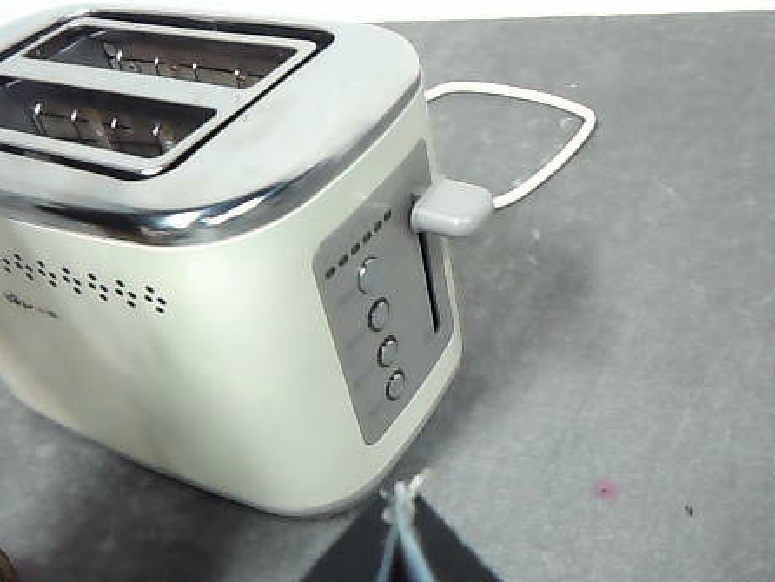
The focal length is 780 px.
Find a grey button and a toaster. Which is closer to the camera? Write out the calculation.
Grey button: pixel (388, 351), depth ≈ 32.6 cm
Toaster: pixel (160, 207), depth ≈ 24.6 cm
Comparison: 24.6 < 32.6
Closer: toaster
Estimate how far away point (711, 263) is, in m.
0.46
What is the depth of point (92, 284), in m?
0.28
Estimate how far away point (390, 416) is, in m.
0.34
